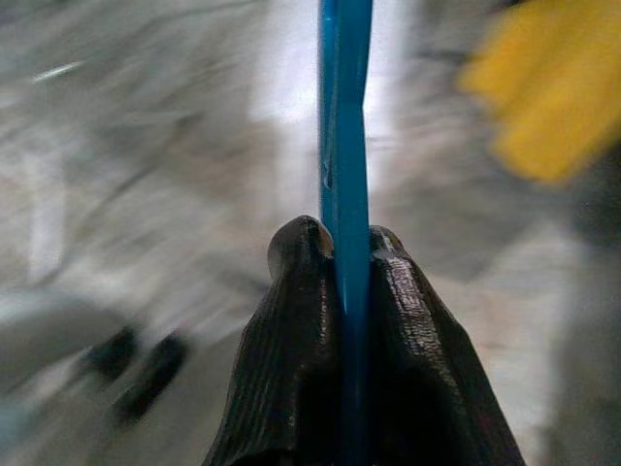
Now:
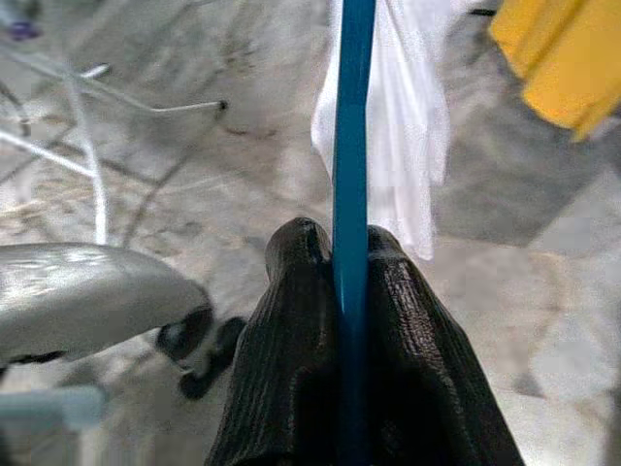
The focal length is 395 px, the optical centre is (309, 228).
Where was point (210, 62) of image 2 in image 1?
[174, 78]
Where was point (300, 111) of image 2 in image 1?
[261, 134]
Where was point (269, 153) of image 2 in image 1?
[227, 174]
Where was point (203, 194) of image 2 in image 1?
[155, 211]
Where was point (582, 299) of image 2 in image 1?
[515, 337]
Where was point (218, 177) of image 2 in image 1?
[176, 192]
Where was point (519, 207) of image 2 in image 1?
[463, 245]
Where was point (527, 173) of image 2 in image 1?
[472, 213]
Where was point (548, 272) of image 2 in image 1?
[486, 309]
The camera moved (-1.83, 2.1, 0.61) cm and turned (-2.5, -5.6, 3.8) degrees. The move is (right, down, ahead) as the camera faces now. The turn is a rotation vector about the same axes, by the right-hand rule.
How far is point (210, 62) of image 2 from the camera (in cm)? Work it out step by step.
Match in image 1: (174, 78)
Lens distortion: small
With the camera's turn undone = (174, 78) rotated by (2.5, 5.6, -3.8) degrees = (204, 71)
Disparity in y = 71 - 62 = 9 px, too small to triangulate
Estimated depth ≈ 116.4 cm
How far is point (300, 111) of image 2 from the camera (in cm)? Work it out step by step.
Match in image 1: (261, 134)
Lens distortion: small
With the camera's turn undone = (261, 134) rotated by (2.5, 5.6, -3.8) degrees = (293, 119)
Disparity in y = 119 - 111 = 8 px, too small to triangulate
Estimated depth ≈ 103.5 cm
